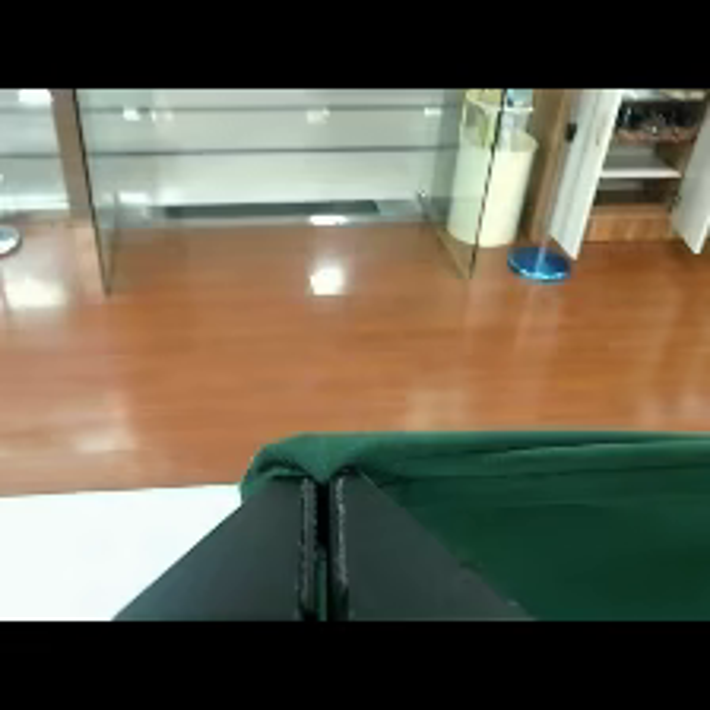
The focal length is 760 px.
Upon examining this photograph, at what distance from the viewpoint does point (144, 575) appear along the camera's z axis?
0.846 metres

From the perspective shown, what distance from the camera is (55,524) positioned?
89.9 cm

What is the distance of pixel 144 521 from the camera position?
2.976ft

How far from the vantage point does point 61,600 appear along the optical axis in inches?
32.15

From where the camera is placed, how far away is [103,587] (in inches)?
32.70
